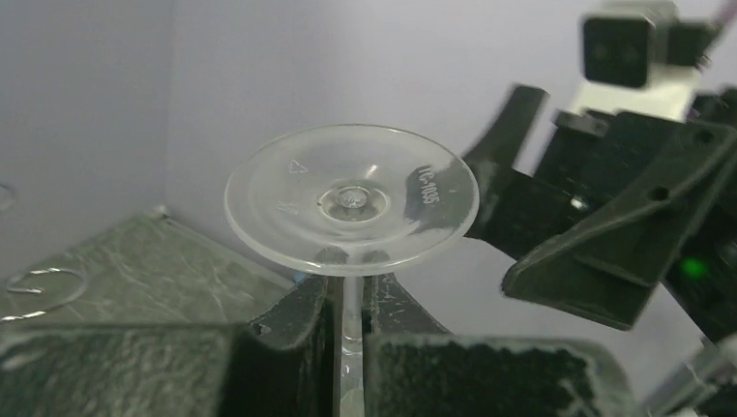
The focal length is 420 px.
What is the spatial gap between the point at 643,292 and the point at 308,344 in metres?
0.163

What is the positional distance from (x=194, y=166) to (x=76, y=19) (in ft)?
1.049

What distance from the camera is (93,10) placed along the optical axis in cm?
59.0

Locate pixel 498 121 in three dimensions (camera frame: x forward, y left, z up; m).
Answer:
(0.258, -0.081, 0.054)

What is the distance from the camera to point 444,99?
0.605m

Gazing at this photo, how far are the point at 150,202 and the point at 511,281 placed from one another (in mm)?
868

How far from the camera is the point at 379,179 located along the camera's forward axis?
12.3cm

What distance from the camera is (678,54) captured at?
0.209 m

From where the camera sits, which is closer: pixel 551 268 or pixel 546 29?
pixel 551 268

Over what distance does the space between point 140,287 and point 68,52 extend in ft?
1.213

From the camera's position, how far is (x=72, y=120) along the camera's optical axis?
631 mm

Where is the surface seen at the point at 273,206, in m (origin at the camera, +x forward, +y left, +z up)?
(0.107, 0.024, 0.001)

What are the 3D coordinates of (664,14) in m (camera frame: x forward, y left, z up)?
(0.208, -0.152, 0.099)

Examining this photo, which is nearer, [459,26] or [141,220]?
[459,26]

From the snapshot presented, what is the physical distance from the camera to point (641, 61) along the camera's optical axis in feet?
0.696

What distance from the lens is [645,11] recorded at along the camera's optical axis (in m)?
0.209

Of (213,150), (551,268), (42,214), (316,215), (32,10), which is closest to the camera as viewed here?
(316,215)

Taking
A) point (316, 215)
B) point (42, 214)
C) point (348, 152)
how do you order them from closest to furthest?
point (316, 215) < point (348, 152) < point (42, 214)

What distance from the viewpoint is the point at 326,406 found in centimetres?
6.7

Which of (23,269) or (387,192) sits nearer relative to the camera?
(387,192)

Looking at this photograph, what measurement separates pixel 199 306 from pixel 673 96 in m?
0.693

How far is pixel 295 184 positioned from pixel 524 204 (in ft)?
0.546

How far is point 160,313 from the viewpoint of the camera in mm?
664
